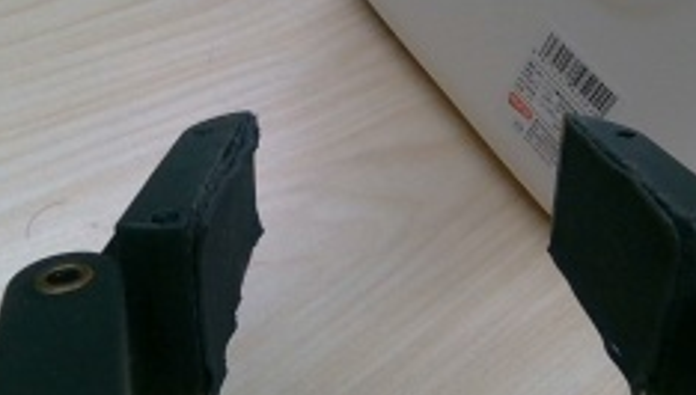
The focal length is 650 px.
estimated depth of the spot at pixel (138, 319) (mm): 77
viewer distance to the spot at pixel (483, 152) (mm): 219
camera depth of the spot at pixel (403, 69) (mm): 233
farther from viewpoint the spot at pixel (667, 37) vs the spot at pixel (66, 164): spot at pixel (66, 164)
depth to the spot at pixel (153, 215) (mm): 76
